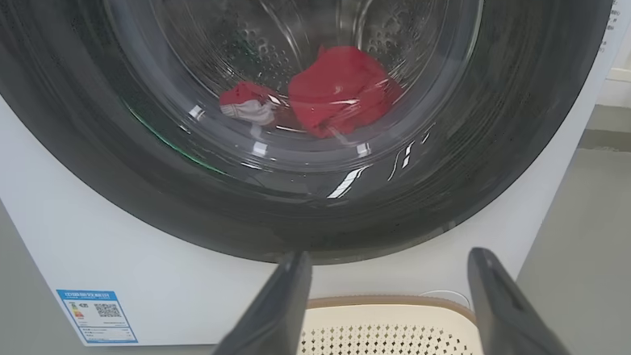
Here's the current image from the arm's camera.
How much more distant from the viewpoint is the spot at pixel x=30, y=277 than the spot at pixel x=438, y=100?
33.1 cm
The spot at pixel x=298, y=187: more than 24 cm from the lens or not? (yes/no)
yes
Relative to the camera, is the spot at pixel x=124, y=226 farther off than the spot at pixel x=548, y=342? (yes/no)
yes
